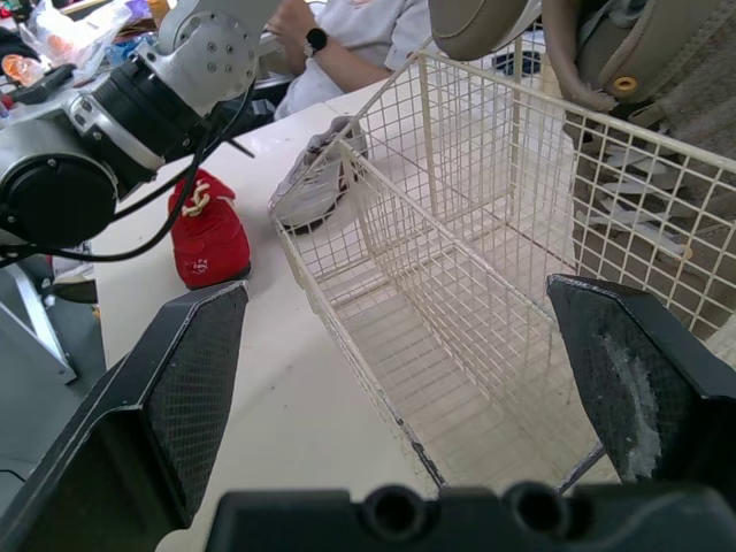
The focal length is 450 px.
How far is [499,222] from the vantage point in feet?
1.41

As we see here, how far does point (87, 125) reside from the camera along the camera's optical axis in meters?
0.27

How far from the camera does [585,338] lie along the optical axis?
3.38 inches

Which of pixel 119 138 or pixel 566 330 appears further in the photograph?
pixel 119 138

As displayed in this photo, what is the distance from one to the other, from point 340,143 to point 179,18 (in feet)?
0.40

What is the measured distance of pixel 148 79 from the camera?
0.28 m

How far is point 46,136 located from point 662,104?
32.2 cm

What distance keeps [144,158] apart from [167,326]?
25.9 centimetres

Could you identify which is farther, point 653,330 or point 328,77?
point 328,77

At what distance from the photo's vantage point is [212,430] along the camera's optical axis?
0.08 meters

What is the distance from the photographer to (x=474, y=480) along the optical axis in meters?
0.27

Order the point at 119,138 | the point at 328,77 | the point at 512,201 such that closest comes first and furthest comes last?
the point at 119,138
the point at 512,201
the point at 328,77

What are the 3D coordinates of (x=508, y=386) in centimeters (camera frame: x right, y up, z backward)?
(9.6, -7.7, -31.0)

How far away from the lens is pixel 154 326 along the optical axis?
0.239ft

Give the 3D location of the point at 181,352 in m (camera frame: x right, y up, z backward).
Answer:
(-0.029, -0.012, -0.068)

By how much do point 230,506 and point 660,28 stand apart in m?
0.19

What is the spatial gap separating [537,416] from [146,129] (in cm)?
31.1

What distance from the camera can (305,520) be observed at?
4.7 cm

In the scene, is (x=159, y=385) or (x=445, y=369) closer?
(x=159, y=385)

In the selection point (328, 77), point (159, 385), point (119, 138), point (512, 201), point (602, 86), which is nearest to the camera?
point (159, 385)

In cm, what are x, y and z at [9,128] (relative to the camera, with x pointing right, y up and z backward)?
(-22.3, 9.1, -27.4)

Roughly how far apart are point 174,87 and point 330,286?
20.2 centimetres

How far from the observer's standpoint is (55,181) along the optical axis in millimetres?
255
